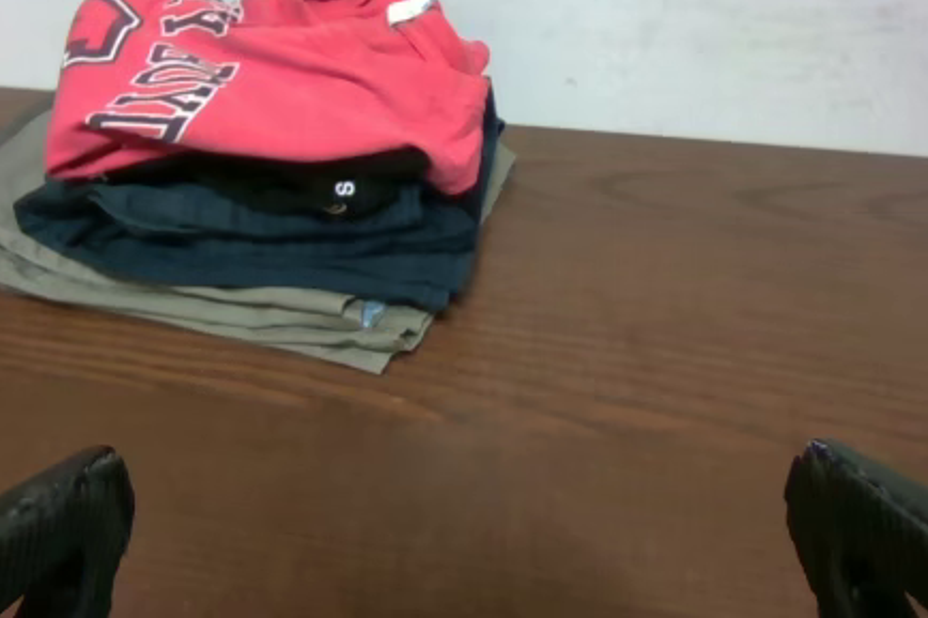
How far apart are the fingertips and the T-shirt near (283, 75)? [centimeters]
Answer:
30.2 centimeters
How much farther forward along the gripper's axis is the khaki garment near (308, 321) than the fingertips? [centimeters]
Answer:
22.2 centimeters
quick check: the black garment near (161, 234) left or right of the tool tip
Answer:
left
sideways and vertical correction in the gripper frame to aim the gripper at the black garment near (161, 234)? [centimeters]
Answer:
left: 15.2 centimeters / down: 8.2 centimeters
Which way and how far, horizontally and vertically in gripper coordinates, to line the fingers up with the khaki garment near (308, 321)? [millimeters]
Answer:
left: 77 millimeters / down: 120 millimeters
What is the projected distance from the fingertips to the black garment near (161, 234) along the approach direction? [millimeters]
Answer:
244 millimeters
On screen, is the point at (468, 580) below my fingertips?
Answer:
yes
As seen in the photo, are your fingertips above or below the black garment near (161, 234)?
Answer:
below
